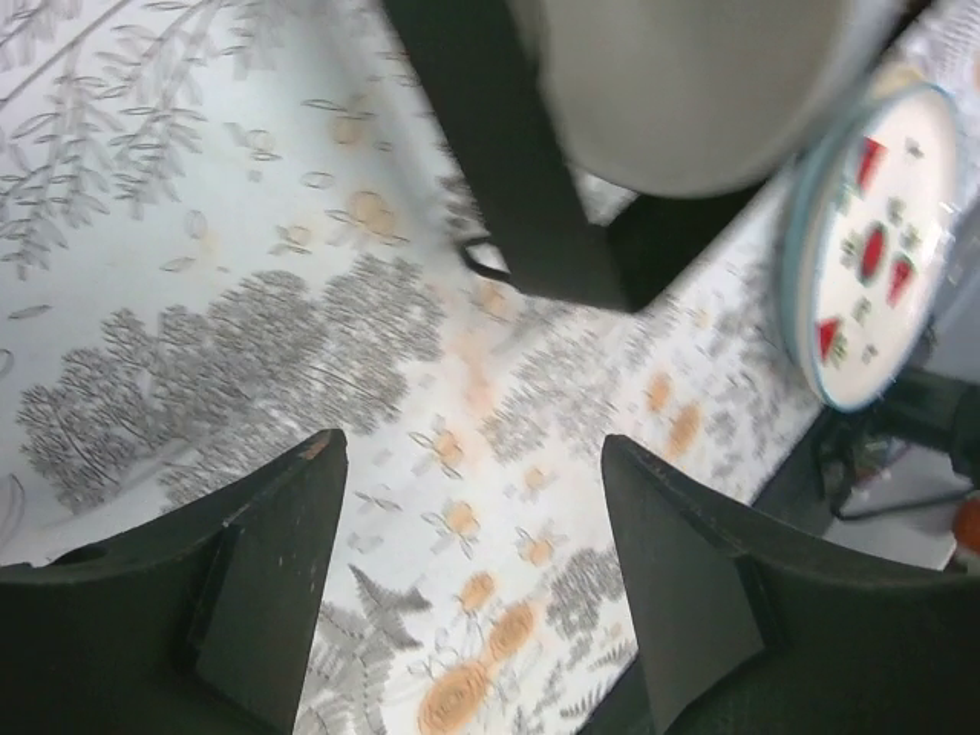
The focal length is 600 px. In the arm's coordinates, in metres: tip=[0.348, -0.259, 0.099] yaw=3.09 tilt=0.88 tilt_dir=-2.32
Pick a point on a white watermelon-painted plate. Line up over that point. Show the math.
White watermelon-painted plate: pixel (873, 238)
Where the gripper would land: (341, 383)
Gap right in the image ≈ 0.369 m
Gap up in the image ≈ 0.047 m
Image right, in the arm's axes = (cos(yaw), sin(yaw)) = (cos(3.09), sin(3.09)) = (-0.999, 0.052)
Image up, in the arm's axes = (-sin(yaw), cos(yaw)) = (-0.052, -0.999)
Move = gap right × image right + gap up × image up = 0.369 × (-0.999, 0.052) + 0.047 × (-0.052, -0.999) = (-0.371, -0.028) m
New position = tip + move = (0.348, -0.259) + (-0.371, -0.028) = (-0.023, -0.287) m
Length of the move = √((-0.371)² + (-0.028)²) = 0.372 m
Already lined up (within 0.02 m)? 0.372 ≥ 0.02, so no
